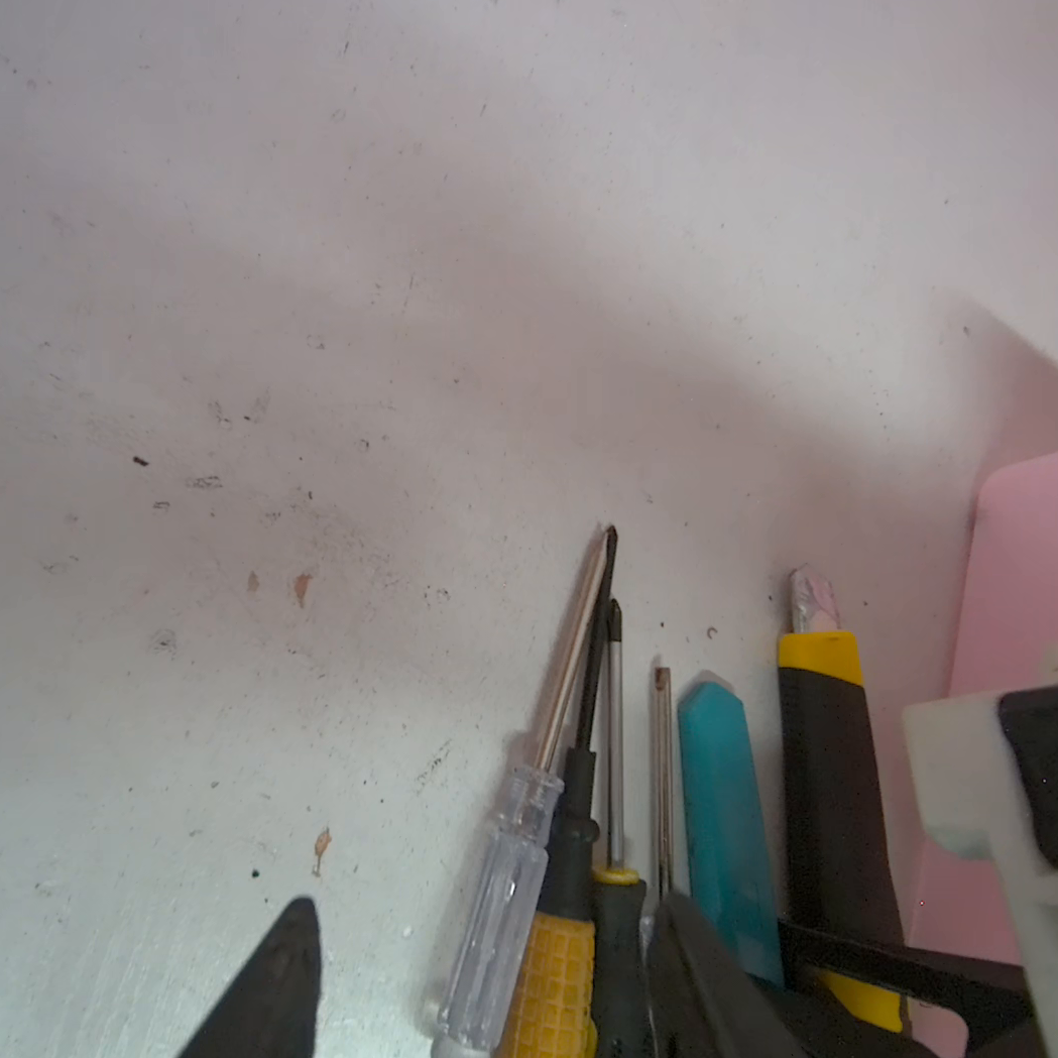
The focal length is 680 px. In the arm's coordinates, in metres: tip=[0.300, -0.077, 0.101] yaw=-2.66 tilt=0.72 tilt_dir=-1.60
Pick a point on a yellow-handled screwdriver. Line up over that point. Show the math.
Yellow-handled screwdriver: at (545, 1040)
Going straight down, the gripper lands at: (333, 816)
Gap right in the image ~ 0.051 m
Gap up in the image ~ -0.051 m
Image right, in the arm's axes = (cos(yaw), sin(yaw)) = (cos(-2.66), sin(-2.66)) = (-0.886, -0.463)
Image up, in the arm's axes = (-sin(yaw), cos(yaw)) = (0.463, -0.886)
Move = gap right * image right + gap up * image up = 0.051 * (-0.886, -0.463) + (-0.051) * (0.463, -0.886) = (-0.069, 0.022) m
Goal = tip + move = (0.300, -0.077) + (-0.069, 0.022) = (0.231, -0.055) m
Length of the move = sqrt((-0.069)**2 + 0.022**2) = 0.072 m
Already lined up (within 0.02 m)? 0.072 >= 0.02, so no
